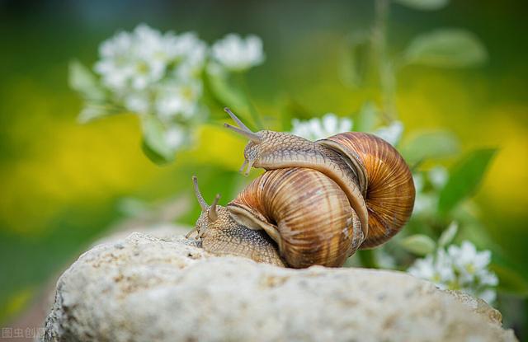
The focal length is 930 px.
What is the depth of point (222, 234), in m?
0.33
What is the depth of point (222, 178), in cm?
43.3
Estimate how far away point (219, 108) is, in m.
0.45
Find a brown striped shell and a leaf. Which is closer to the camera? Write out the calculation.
Brown striped shell: at (301, 215), depth ≈ 31.6 cm
Leaf: at (446, 49), depth ≈ 47.2 cm
Comparison: 31.6 < 47.2
Closer to the camera: brown striped shell
